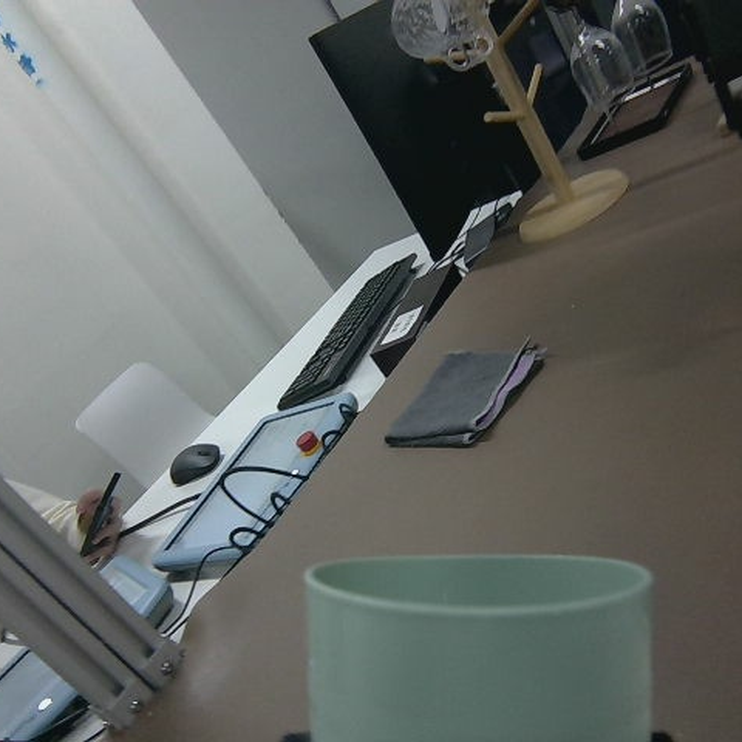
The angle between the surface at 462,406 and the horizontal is 3 degrees.
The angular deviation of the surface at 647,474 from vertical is 90 degrees.
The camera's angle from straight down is 72 degrees.
